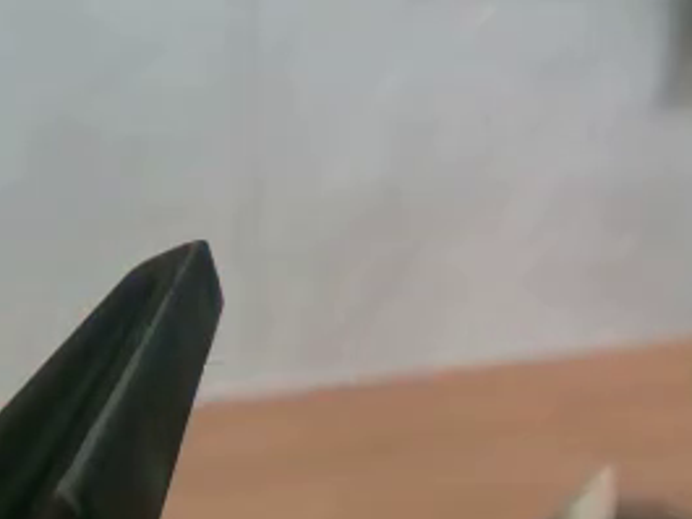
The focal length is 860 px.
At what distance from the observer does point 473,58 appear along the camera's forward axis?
82.8 centimetres

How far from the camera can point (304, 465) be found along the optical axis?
775 mm

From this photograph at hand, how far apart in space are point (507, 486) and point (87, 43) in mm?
525

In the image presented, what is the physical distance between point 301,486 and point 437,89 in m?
0.395

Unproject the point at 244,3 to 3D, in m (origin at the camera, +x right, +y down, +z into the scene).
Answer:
(-0.083, -0.217, 0.754)

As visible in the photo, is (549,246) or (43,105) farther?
(549,246)

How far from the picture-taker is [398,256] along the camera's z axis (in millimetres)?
912

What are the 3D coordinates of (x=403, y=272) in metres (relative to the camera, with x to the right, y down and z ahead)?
(0.064, 0.013, 0.918)

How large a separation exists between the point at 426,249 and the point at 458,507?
0.954 ft

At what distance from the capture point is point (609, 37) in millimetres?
853

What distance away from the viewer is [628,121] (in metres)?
0.904

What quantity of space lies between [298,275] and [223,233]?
0.098 metres

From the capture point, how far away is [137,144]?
0.788 metres

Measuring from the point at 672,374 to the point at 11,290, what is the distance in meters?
0.704

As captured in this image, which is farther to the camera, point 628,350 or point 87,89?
point 628,350

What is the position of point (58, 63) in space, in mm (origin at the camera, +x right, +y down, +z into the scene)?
(-229, -159, 741)

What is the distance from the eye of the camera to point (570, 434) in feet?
2.763

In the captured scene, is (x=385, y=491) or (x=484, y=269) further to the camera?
(x=484, y=269)

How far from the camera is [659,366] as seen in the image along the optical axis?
0.966 metres

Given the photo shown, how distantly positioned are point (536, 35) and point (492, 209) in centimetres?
18.9

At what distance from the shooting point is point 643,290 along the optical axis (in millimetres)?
1002
